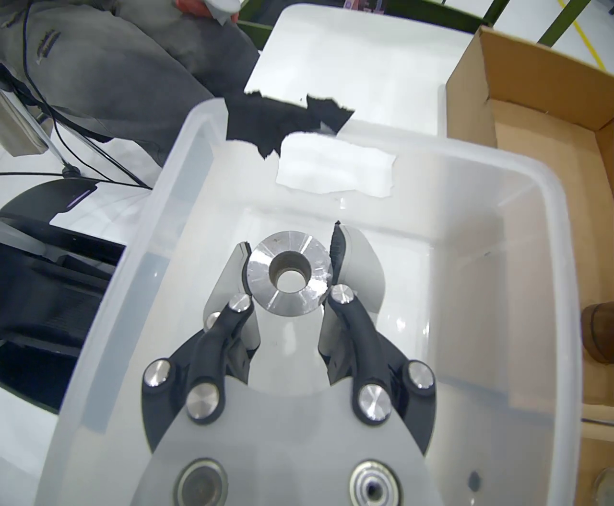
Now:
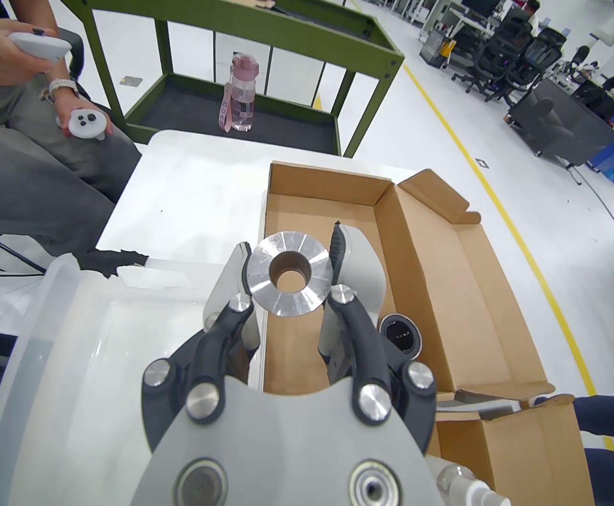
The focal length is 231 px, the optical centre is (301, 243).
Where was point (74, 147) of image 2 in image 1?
[188, 33]
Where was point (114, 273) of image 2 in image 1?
[277, 148]
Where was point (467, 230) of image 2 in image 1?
out of view
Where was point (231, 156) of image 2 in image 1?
[387, 37]
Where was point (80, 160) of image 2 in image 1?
[192, 51]
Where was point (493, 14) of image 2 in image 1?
out of view
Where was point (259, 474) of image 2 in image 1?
on the gripper
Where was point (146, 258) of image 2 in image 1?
[348, 115]
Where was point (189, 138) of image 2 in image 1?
[329, 13]
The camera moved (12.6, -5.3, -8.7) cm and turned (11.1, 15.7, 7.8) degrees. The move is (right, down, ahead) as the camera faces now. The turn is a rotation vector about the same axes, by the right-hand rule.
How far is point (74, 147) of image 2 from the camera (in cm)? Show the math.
Same point in image 1: (188, 33)
Lens distortion: too large to triangulate
Depth by eye ~ 44.8 cm
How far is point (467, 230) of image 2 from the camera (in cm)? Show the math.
Same point in image 1: out of view, so can't triangulate
Depth by eye ~ 46.9 cm
